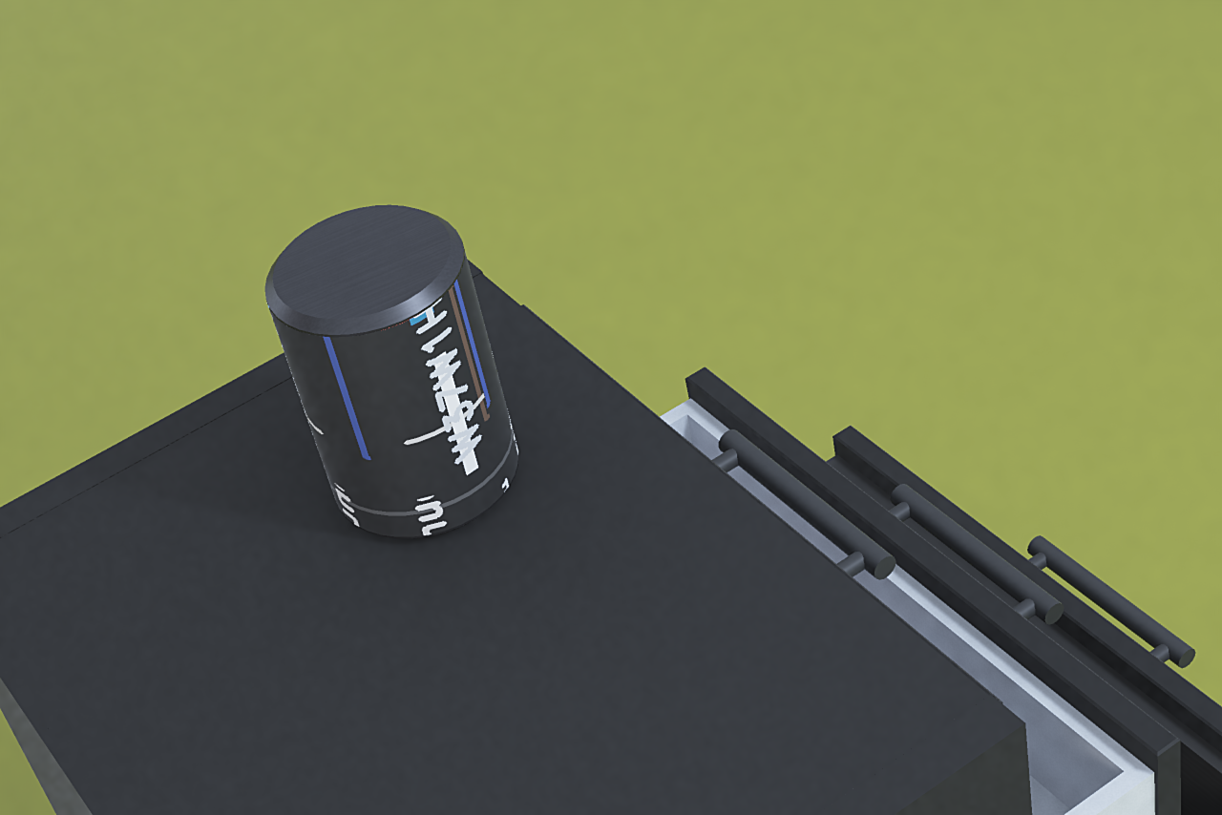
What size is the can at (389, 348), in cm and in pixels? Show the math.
Physical span ~ 12.6 cm
Endpoints: (344, 212), (450, 530)
Span in the image = sqrt((450 - 344)**2 + (530 - 212)**2) = 335 px
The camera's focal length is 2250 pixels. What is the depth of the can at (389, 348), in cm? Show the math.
Depth = focal length * physical span / span in the image = 2250 * 12.6 / 335 = 84.6 cm
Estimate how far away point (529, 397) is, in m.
0.912
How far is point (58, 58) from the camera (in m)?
2.119
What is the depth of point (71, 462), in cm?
166.8
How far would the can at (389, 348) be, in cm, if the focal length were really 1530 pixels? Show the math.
Depth = focal length * physical span / span in the image = 1530 * 12.6 / 335 = 57.5 cm
